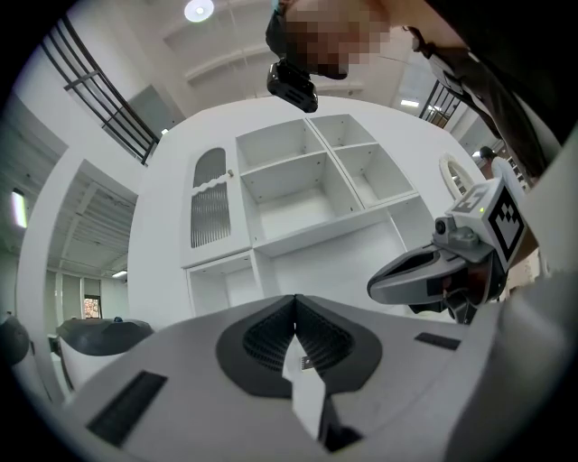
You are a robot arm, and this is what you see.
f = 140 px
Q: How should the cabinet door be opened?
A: Grip it by its free edge and swing it open gently, without pressing on the ribbed panel.
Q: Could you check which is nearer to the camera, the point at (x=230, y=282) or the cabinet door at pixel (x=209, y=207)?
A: cabinet door at pixel (x=209, y=207)
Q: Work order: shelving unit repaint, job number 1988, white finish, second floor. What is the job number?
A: 1988
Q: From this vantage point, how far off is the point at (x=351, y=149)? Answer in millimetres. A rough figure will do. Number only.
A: 541
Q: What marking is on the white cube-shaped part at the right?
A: A black and white square marker
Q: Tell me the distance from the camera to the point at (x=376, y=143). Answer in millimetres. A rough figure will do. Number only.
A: 527
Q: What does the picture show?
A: A fisheye view past a gripper's jaws of a white shelving unit with empty compartments, with a person and another gripper-like device at the right.
